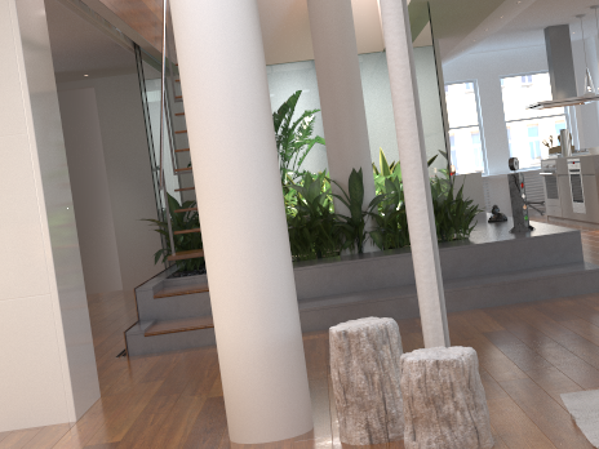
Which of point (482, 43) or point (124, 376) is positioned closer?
point (124, 376)

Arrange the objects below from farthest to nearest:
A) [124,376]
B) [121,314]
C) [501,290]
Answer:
1. [121,314]
2. [501,290]
3. [124,376]

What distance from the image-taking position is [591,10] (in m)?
13.4

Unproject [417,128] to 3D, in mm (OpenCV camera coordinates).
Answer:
(470, -383, 4534)

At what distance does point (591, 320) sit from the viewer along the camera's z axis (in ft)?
20.1

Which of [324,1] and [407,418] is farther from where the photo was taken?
[324,1]

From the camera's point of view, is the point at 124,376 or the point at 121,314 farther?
the point at 121,314

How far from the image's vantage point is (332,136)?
852cm

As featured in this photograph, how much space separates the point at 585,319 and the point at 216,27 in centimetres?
298

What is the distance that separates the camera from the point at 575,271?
7.27 m

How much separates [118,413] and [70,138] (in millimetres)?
8007

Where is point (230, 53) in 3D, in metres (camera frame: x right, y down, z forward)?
(-0.25, -0.63, 4.27)

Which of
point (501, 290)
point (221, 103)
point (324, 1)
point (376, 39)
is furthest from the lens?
point (376, 39)

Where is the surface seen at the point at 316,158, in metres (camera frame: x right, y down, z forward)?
(0.20, -0.74, 12.84)

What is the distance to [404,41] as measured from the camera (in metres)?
4.43

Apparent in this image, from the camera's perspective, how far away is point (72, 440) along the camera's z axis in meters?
4.90

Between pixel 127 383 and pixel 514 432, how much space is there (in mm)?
2851

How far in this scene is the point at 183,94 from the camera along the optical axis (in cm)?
438

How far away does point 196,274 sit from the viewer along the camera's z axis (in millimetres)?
8763

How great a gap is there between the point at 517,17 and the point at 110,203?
16.8ft

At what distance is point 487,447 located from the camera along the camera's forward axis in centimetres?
373

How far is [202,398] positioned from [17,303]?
0.95 meters

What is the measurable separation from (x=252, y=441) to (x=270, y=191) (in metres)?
0.95
